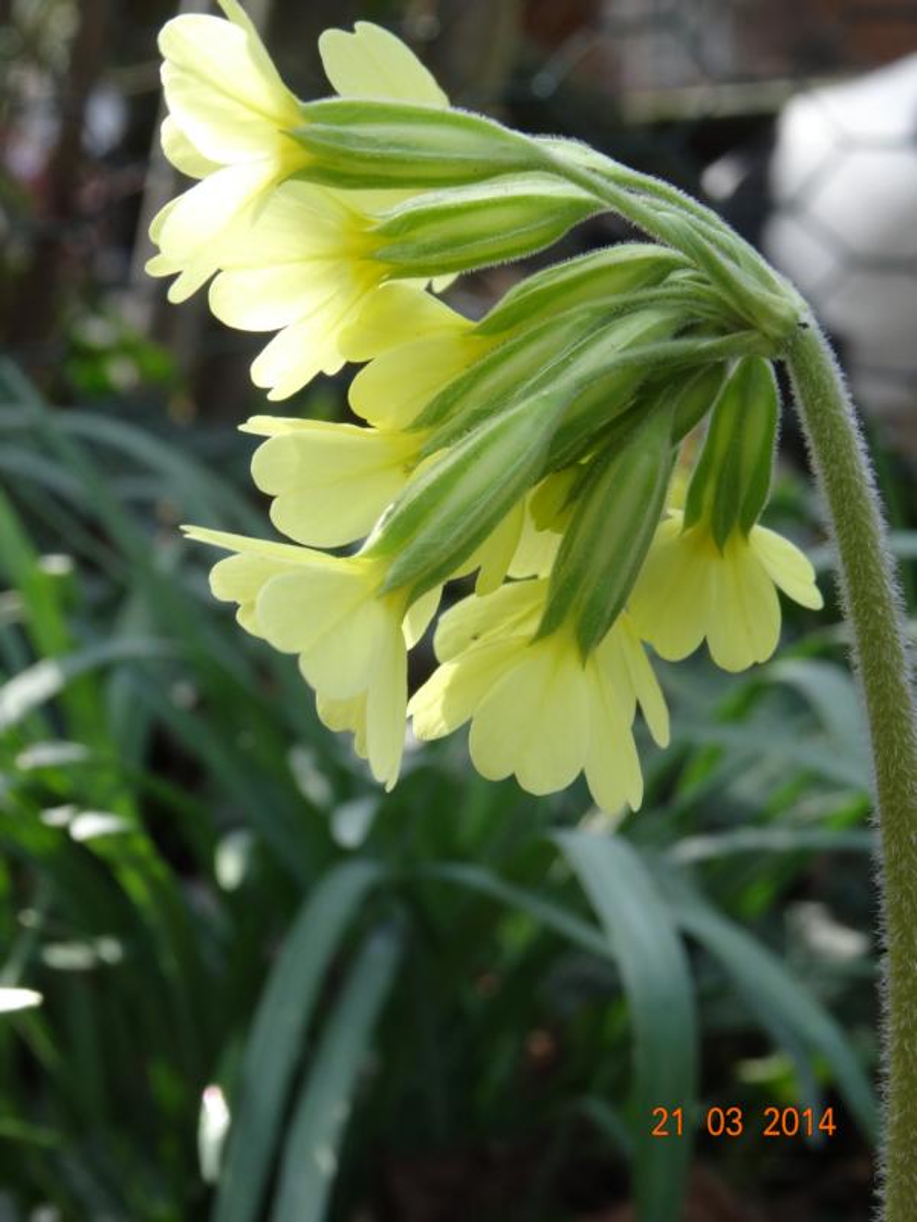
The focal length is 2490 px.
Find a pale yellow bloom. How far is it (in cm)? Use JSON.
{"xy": [329, 631], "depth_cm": 18.4}
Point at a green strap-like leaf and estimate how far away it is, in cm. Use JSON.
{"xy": [775, 995], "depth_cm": 30.4}
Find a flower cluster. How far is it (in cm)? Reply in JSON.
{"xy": [468, 416], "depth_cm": 19.0}
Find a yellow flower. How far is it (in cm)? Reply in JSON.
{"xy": [540, 697], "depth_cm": 19.4}
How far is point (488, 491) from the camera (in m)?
0.182
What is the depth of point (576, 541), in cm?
19.4
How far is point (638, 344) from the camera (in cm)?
18.6
